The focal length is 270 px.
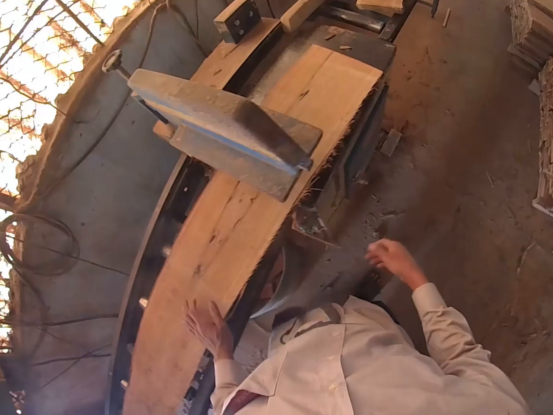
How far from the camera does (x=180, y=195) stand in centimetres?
86.1

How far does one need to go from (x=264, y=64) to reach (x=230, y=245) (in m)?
0.628

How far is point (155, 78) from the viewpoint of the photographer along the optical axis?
1.651ft

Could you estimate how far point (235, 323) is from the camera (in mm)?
668

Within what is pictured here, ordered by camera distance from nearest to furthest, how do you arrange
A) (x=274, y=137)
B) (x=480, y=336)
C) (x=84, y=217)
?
(x=274, y=137) < (x=84, y=217) < (x=480, y=336)

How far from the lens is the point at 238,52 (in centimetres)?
90.9

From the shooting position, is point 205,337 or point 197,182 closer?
point 205,337

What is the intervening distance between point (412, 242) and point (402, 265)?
103.0 cm

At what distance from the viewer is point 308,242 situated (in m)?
1.383

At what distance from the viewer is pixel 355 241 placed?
1.473 m

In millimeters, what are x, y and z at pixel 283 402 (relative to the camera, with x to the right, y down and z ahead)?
(-2, 210, 230)

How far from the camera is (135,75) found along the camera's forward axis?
1.772ft

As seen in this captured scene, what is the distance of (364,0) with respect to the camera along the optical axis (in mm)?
782

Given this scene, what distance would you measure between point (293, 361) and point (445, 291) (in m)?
1.464

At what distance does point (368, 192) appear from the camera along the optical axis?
1578mm

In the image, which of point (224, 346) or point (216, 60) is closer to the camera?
point (224, 346)

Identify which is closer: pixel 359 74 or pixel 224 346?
pixel 224 346

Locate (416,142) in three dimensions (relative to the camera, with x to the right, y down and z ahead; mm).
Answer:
(905, -431, 1518)

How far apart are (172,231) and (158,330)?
323mm

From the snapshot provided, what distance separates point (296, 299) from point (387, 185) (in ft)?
2.931

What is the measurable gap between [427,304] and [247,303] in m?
0.454

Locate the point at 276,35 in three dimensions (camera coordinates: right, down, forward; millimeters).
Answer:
(-24, -607, 797)

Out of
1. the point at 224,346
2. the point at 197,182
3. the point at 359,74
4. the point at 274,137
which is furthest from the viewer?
the point at 197,182
